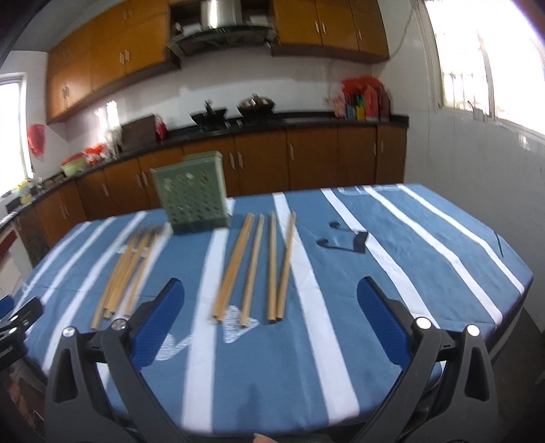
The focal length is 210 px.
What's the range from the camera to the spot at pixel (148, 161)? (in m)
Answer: The depth is 1.35 m.
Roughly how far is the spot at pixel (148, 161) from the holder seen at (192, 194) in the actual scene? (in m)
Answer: Around 1.31 m, point to point.
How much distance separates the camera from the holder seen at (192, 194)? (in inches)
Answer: Depth: 15 in.
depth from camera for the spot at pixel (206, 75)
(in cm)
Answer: The depth is 158 cm.
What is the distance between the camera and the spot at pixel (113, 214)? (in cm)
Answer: I'd estimate 147 cm.
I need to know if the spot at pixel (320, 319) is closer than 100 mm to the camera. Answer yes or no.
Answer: No
